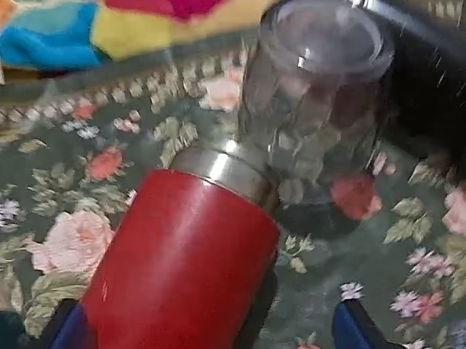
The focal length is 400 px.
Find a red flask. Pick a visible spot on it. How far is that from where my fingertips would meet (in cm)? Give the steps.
Where the fingertips would meet: at (209, 306), depth ≈ 13.1 cm
Red flask: at (174, 286), depth ≈ 13.0 cm
Forward = object depth − fingertip depth = 13.0 − 13.1 = -0.1 cm
Right of the fingertips ≈ -1.1 cm
Down from the fingertips ≈ -0.7 cm
Straight-line distance = √(forward² + right² + down²) = √((-0.1)² + (-1.1)² + (-0.7)²) = 1.3 cm
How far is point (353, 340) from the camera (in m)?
0.099
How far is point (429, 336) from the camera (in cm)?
16.5
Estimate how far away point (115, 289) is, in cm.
13.2
